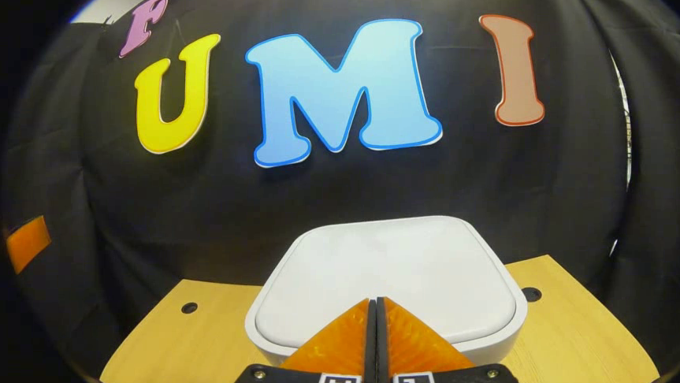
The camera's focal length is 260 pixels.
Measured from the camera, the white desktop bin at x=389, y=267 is 0.204 m away.
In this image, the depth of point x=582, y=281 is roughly 0.420 m.
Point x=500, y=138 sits 0.422 m from the camera.
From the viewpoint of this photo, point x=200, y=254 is 0.585 m away.
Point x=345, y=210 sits 0.486 m from the camera.
